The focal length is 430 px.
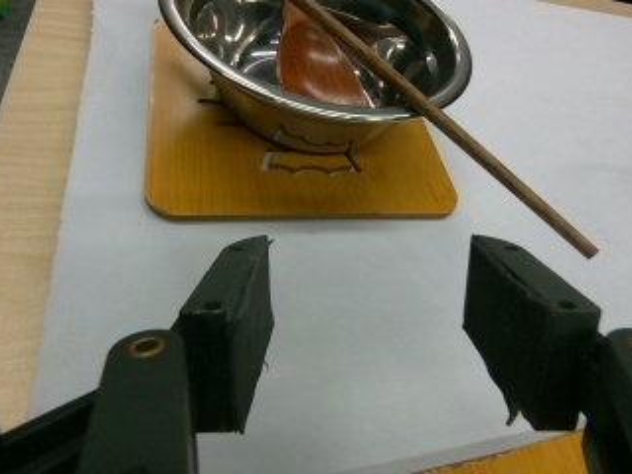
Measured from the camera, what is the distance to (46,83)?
224 mm

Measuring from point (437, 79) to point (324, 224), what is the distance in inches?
3.34

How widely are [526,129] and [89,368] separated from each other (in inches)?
10.24

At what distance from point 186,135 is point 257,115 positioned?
0.118 ft

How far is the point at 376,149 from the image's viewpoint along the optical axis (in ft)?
0.699

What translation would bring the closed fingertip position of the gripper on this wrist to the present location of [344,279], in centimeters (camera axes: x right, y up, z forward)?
(-0.3, -0.9, 5.7)

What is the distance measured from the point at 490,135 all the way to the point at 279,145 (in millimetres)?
130

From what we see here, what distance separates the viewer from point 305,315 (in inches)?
6.23

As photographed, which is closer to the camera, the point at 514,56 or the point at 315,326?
the point at 315,326

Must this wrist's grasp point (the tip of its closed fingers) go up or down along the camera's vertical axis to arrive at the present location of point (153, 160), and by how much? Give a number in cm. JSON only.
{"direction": "up", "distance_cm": 3.9}

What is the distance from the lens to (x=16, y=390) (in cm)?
14.4

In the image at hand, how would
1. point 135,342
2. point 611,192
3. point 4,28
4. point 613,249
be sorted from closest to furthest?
1. point 135,342
2. point 613,249
3. point 611,192
4. point 4,28

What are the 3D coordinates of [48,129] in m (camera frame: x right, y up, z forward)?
(-0.126, 0.051, 0.207)

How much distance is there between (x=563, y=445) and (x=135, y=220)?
0.171 metres

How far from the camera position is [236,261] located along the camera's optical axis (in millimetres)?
90

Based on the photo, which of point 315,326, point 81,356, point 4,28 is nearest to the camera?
point 81,356

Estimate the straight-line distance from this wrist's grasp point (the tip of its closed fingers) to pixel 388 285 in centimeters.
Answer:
6.3

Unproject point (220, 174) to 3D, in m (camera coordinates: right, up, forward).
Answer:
(-0.040, 0.026, 0.184)

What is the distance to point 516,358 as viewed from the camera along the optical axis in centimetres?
8.0

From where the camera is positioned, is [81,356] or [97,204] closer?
[81,356]

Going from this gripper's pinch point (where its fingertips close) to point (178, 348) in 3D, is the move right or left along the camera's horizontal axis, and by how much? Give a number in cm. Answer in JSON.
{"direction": "left", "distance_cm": 3.6}

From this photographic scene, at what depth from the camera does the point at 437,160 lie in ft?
0.716

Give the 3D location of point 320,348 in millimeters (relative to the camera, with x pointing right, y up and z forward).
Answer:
(2, -40, 152)

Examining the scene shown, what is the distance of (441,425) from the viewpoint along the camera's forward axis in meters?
0.145

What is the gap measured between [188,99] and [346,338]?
135 mm

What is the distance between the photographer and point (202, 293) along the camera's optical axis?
77mm
